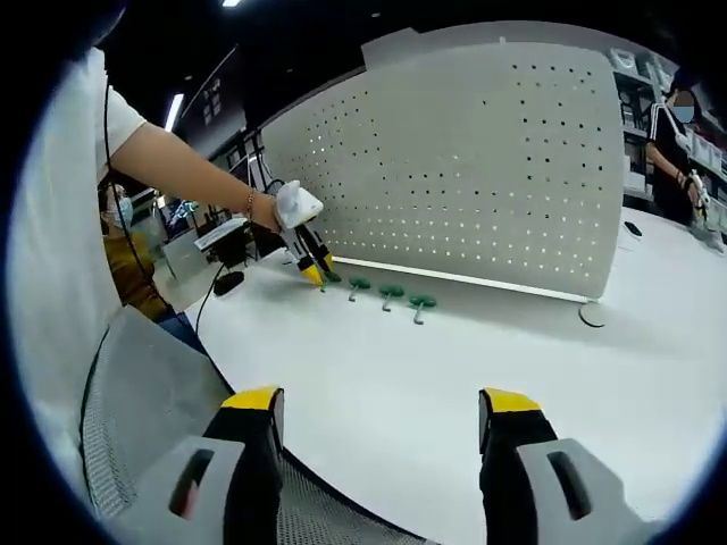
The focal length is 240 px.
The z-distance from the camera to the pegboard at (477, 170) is 28.6 cm.
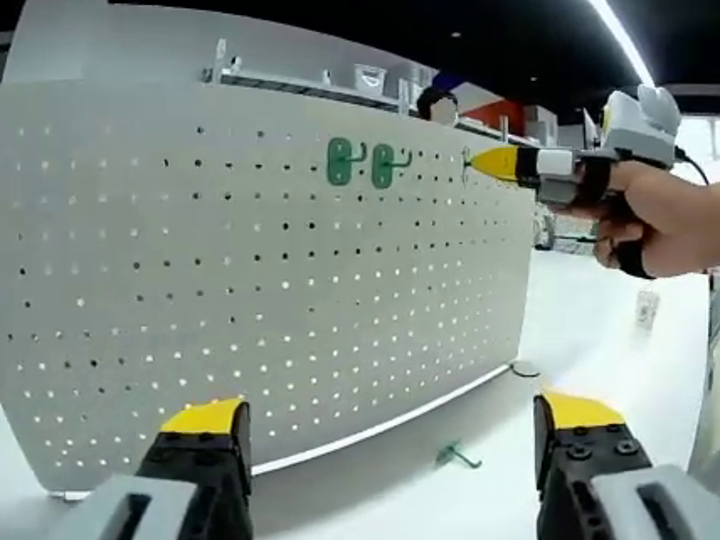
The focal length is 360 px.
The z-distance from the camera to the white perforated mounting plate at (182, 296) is 26.2 cm.
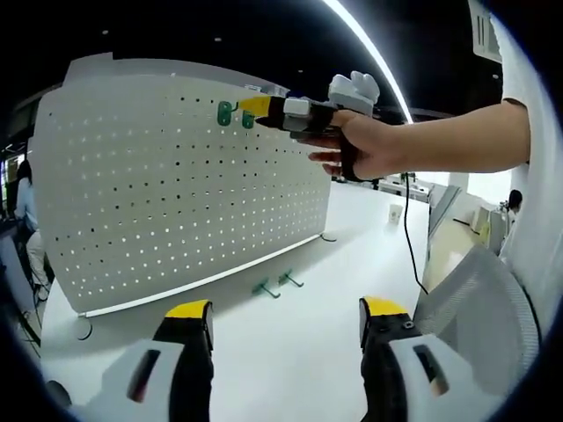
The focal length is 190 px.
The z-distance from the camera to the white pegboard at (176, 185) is 25.0 cm.
